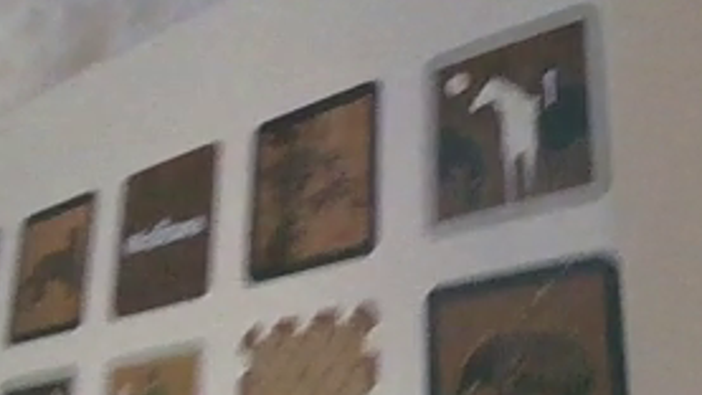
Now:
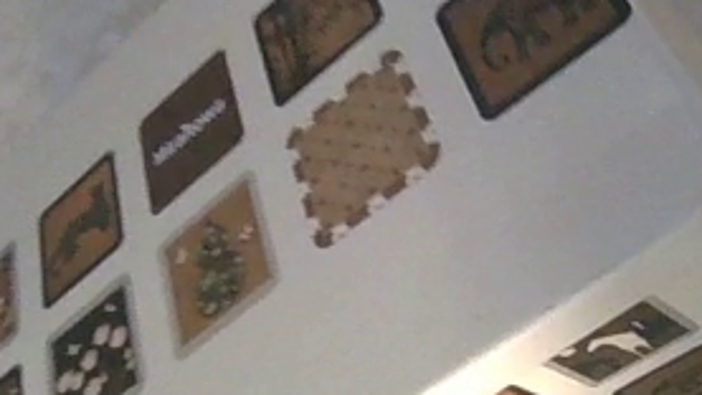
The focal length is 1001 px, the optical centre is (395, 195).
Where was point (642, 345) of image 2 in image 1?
out of view
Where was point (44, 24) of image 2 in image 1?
out of view
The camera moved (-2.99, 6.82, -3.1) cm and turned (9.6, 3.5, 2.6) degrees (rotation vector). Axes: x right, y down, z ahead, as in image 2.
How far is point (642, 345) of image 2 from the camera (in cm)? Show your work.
In image 1: out of view, so can't triangulate
Depth ≈ 21.8 cm
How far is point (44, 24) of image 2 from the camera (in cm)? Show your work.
In image 1: out of view, so can't triangulate
Depth ≈ 57.7 cm
